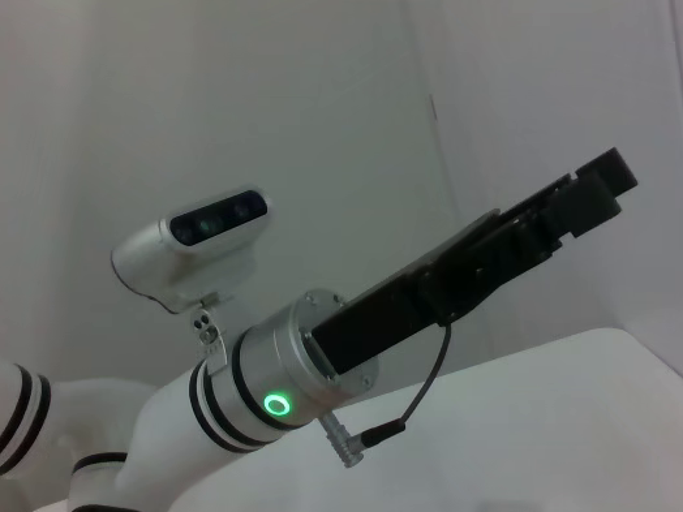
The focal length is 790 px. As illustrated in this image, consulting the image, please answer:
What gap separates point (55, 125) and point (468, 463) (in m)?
0.599

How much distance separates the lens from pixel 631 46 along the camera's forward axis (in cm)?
55.7

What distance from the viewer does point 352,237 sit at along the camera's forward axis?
40.07 inches

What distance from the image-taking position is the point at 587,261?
73.6 cm

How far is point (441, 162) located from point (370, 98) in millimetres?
130

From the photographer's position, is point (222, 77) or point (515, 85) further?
point (222, 77)

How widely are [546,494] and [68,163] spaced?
2.129ft

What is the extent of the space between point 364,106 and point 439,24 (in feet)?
0.429

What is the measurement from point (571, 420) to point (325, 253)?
459 mm

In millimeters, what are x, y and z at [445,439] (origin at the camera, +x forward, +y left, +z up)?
(658, -87, -154)

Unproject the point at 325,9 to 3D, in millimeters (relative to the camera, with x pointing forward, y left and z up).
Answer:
(914, 19, 282)

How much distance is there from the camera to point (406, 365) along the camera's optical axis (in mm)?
1042

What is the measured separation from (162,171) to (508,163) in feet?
1.329

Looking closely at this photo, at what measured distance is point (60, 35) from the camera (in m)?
0.875

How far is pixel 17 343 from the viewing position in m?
0.989

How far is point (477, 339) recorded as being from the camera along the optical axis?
1054 millimetres

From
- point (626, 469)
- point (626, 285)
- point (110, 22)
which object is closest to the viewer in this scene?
point (626, 469)

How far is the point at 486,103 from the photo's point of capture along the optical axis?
0.839 meters

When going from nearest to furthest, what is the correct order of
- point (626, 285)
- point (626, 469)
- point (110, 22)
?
1. point (626, 469)
2. point (626, 285)
3. point (110, 22)

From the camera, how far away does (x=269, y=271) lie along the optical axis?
101.4cm

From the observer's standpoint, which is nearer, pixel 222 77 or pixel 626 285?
pixel 626 285

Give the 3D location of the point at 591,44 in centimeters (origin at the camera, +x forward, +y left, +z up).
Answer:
(60.8, -19.0, 16.1)

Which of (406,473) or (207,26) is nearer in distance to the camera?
(406,473)
